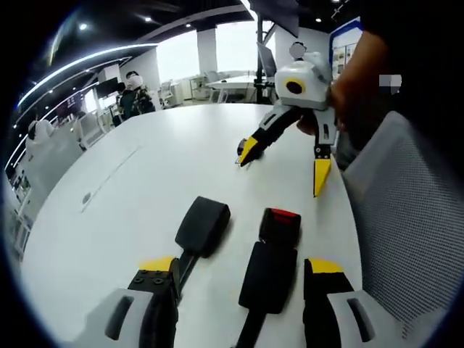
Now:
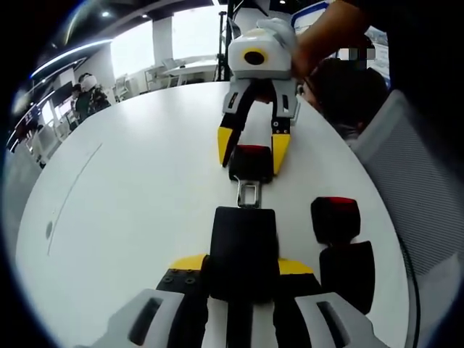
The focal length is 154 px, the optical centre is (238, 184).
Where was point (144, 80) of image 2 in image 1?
[189, 87]
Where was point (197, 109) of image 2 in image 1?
[220, 129]
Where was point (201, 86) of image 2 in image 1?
[232, 106]
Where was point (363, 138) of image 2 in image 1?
[355, 162]
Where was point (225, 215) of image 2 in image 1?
[201, 199]
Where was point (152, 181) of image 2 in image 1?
[173, 177]
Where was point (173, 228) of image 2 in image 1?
[177, 206]
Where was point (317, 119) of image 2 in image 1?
hidden
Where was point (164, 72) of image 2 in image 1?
[207, 84]
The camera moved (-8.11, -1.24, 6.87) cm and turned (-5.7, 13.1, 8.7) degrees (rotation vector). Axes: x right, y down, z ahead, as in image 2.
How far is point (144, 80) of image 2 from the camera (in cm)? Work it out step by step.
Match in image 1: (189, 87)
Lens distortion: too large to triangulate
Depth: about 306.4 cm
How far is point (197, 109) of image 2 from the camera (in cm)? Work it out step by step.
Match in image 1: (220, 129)
Lens distortion: too large to triangulate
Depth: about 32.9 cm
